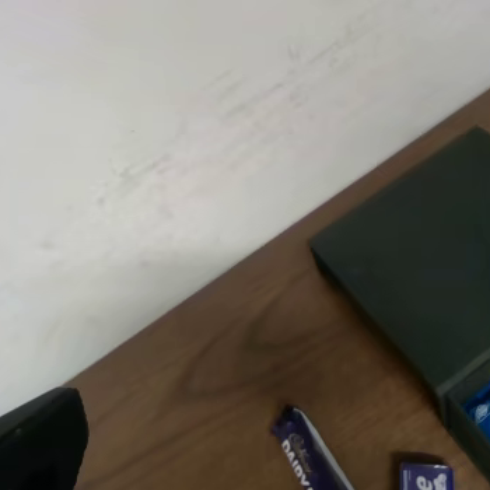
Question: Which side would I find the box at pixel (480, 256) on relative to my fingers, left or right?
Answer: Going by the photo, right.

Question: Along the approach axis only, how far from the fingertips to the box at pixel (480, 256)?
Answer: 25.0 cm in the pointing direction.

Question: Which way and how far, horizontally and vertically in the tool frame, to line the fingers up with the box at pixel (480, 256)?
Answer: It's 15.0 cm to the right and 8.8 cm down in the gripper's frame.

